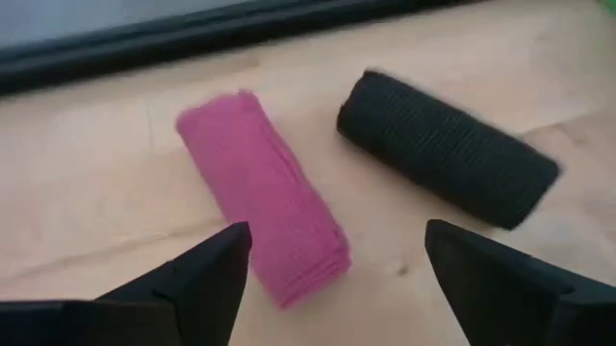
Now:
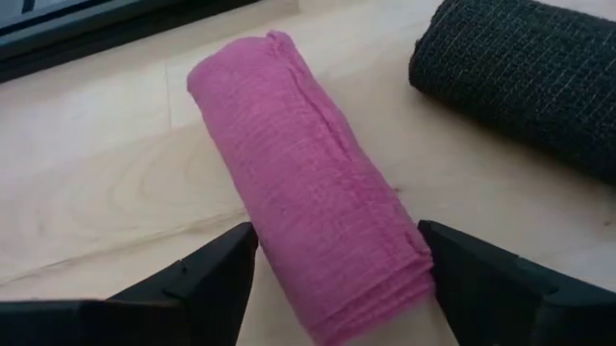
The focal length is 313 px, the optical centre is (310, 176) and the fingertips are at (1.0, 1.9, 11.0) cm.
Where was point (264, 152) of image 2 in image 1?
[240, 178]
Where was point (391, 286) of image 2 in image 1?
[325, 263]
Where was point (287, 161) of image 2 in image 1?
[257, 185]
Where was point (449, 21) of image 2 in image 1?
[360, 96]
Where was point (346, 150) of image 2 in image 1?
[297, 178]
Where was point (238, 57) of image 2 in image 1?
[218, 110]
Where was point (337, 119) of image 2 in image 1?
[291, 157]
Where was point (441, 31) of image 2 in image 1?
[355, 102]
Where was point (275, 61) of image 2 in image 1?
[247, 115]
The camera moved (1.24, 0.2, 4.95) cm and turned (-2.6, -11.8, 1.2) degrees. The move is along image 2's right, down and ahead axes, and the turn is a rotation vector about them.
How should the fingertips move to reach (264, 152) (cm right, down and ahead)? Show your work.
Same point in image 1: (240, 178)
Lens distortion: small
Without the rotation = (240, 178) rotated by (2.6, 11.8, -1.2) degrees = (305, 165)
Disparity in x = 305 - 264 = 41 px
Pixels from centre = 305 - 310 = -5 px
Depth = (focal length * move right - pixels from centre * move ahead) / disparity = (313 * 1.24 - (-5) * 4.95) / 41 = (388.12 - (-24.75)) / 41 = 412.87 / 41 = 10.1 cm
Right of the camera = (x - centre x) * depth / focal length = (264 - 310) * 10.1 / 313 = -1.5 cm
Down from the camera = (y - centre y) * depth / focal length = (152 - 176) * 10.1 / 313 = -0.8 cm
From the fingertips = (right, down, depth) - fingertips = (-1.5, -0.8, 10.1) - (1.0, 1.9, 11.0) = (-2.5, -2.7, -0.9) cm
Between the fingers? no
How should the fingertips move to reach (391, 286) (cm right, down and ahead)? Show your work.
Same point in image 1: (325, 263)
Lens distortion: small
Without the rotation = (325, 263) rotated by (2.6, 11.8, -1.2) degrees = (392, 249)
Disparity in y = 249 - 286 = -37 px
Pixels from centre = 249 - 176 = 73 px
Depth = (focal length * move down - pixels from centre * move ahead) / disparity = (313 * 0.2 - 73 * 4.95) / (-37) = (62.6 - 361.35) / (-37) = -298.75 / (-37) = 8.1 cm
Right of the camera = (x - centre x) * depth / focal length = (391 - 310) * 8.1 / 313 = 2.1 cm
Down from the camera = (y - centre y) * depth / focal length = (286 - 176) * 8.1 / 313 = 2.8 cm
From the fingertips = (right, down, depth) - fingertips = (2.1, 2.8, 8.1) - (1.0, 1.9, 11.0) = (1.1, 0.9, -2.9) cm
Between the fingers? maybe
